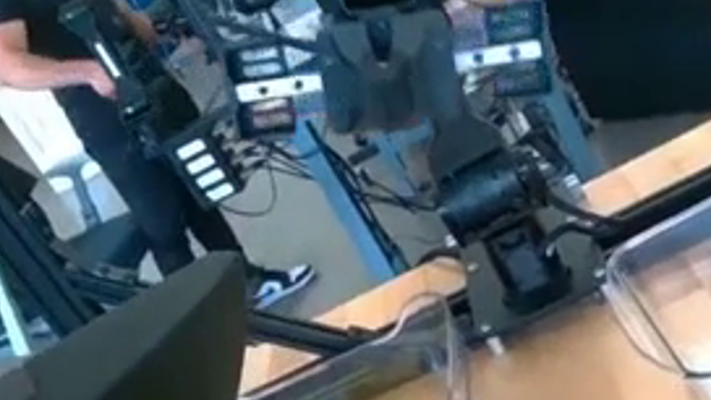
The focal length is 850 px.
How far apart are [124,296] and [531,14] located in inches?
16.78

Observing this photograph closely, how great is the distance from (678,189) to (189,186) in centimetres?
152.1

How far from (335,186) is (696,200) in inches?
51.55

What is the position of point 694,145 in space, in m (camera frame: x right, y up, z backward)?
(0.337, 0.055, -0.811)

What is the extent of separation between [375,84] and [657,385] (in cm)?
30.0

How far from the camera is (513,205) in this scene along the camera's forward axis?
27.45 inches

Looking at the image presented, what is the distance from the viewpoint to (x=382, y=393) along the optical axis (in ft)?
2.41

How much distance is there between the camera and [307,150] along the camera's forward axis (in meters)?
1.95

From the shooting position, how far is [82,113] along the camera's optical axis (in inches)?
80.38

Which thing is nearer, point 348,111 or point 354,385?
point 348,111

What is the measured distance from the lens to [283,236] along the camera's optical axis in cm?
304.5

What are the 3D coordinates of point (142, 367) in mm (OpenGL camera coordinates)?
(-19, -15, -77)

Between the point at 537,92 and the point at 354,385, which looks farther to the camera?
the point at 354,385

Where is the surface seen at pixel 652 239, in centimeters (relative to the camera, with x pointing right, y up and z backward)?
(21.4, -2.8, -59.3)

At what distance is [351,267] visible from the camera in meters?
2.57

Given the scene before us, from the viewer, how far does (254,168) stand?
2.08 metres

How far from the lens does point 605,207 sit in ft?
2.63

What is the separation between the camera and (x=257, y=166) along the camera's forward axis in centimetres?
208.6

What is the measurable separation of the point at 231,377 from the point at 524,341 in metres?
0.64

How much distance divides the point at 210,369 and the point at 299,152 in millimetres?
1868
